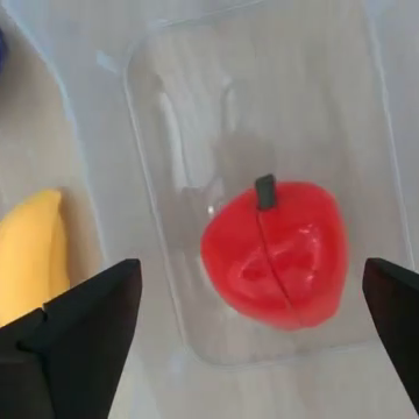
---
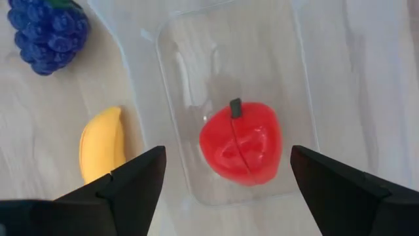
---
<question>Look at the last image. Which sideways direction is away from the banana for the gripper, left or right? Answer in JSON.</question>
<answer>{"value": "right"}</answer>
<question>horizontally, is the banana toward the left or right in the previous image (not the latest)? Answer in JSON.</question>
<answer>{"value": "left"}</answer>
